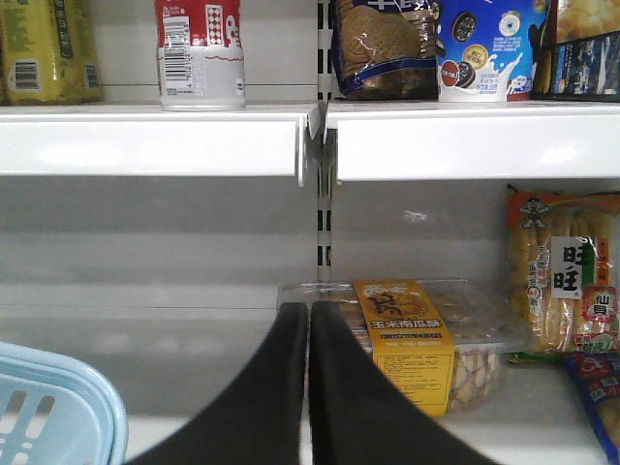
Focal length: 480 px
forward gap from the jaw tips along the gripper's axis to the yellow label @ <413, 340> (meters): 0.25
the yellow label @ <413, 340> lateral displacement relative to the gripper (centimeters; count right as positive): 9
